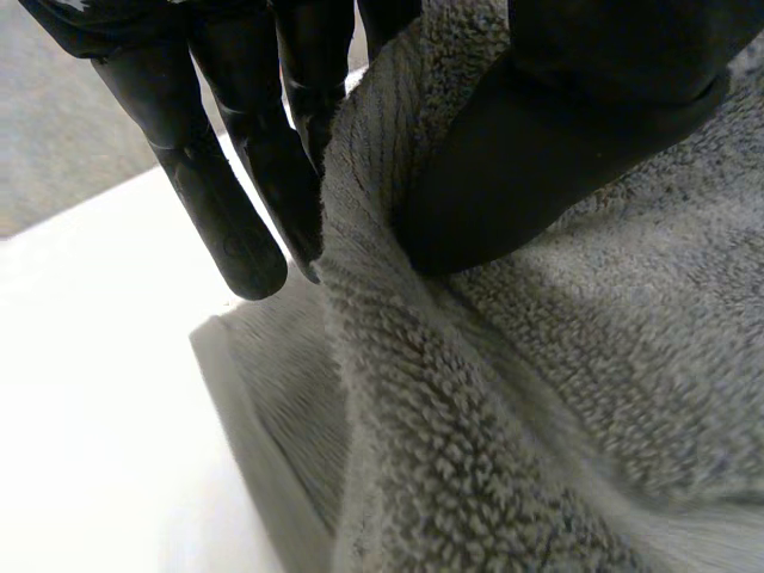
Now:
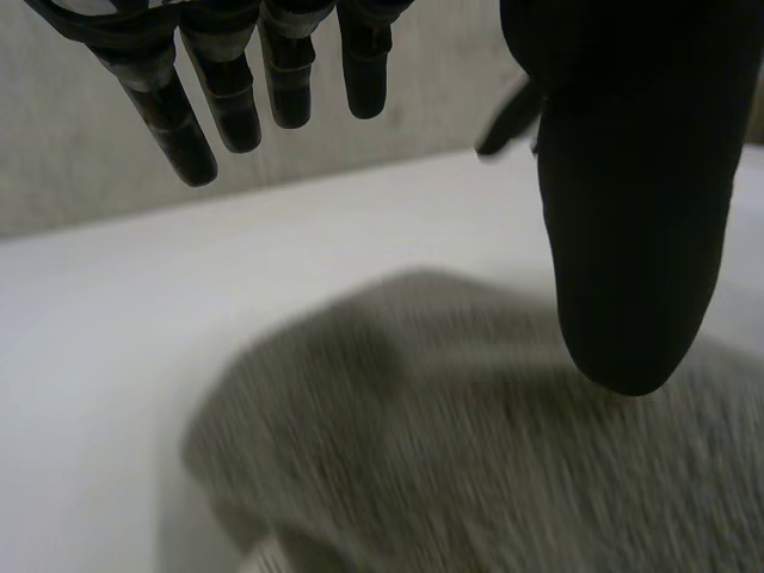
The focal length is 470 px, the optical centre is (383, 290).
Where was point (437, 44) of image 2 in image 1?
out of view
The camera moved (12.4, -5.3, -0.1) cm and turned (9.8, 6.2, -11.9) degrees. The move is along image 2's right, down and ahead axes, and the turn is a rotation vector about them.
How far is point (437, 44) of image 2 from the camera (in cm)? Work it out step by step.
Match in image 1: out of view, so can't triangulate
Depth ≈ 68.5 cm
